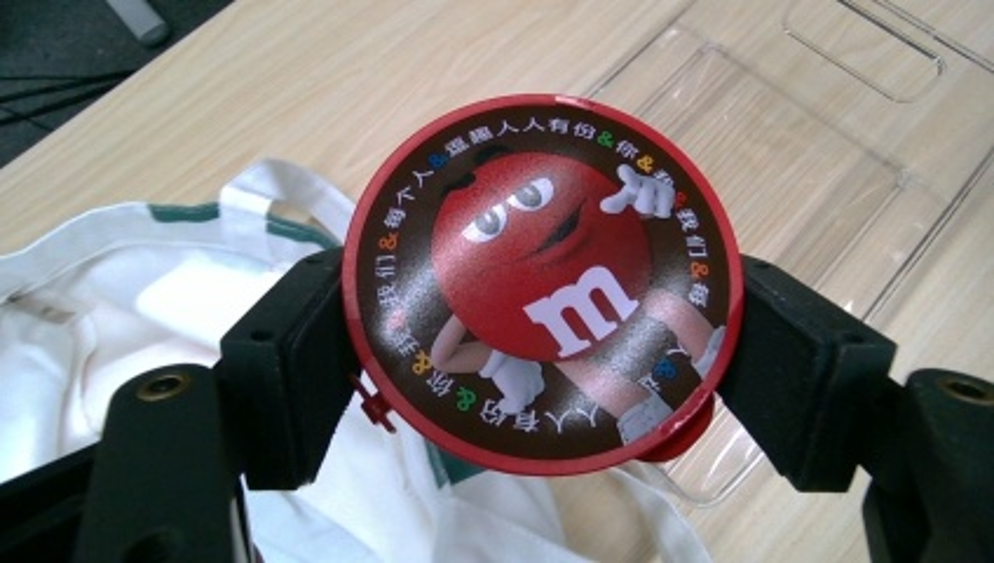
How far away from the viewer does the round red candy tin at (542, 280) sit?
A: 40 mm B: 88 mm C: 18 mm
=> B
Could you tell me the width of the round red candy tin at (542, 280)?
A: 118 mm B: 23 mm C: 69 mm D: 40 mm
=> C
